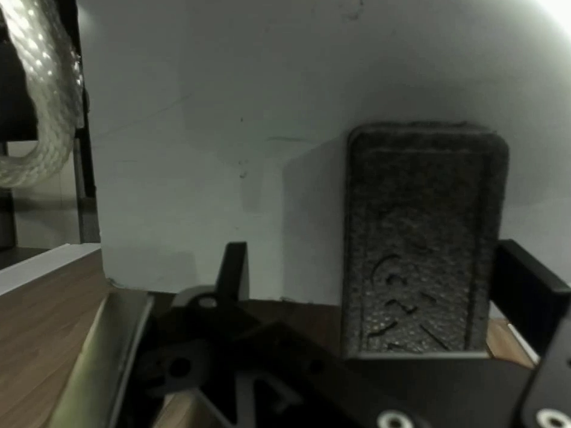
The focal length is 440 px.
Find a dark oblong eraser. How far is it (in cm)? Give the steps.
Position in the image: (426, 167)
Endpoints: (345, 238), (496, 242)
Apparent span = sqrt((496 - 345)^2 + (242 - 238)^2) = 151 px
True span: about 4.9 cm
Depth = focal length * true span / apparent span = 440 * 4.9 / 151 = 14.3 cm
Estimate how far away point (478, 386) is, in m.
0.09
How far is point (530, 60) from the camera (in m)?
0.16
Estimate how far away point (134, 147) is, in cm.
19.4
